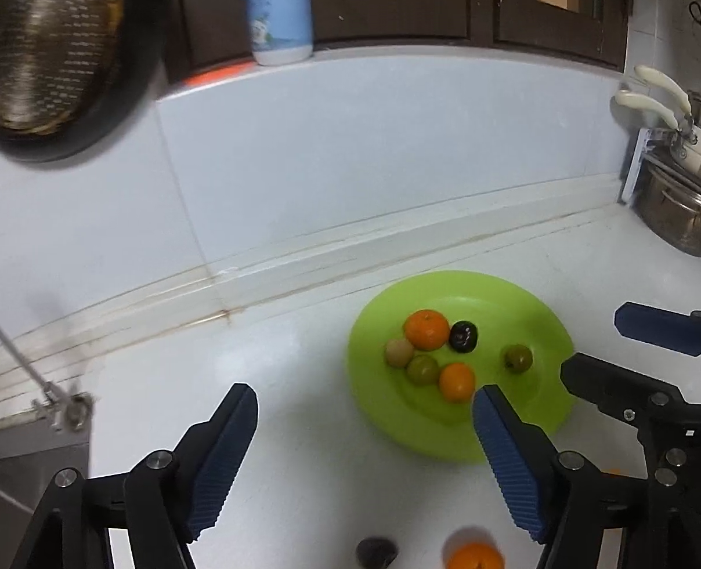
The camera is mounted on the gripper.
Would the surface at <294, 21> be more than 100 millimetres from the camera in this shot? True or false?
True
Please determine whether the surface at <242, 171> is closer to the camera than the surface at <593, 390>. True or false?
False
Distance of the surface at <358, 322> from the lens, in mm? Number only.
343
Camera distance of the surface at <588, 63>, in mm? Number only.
417
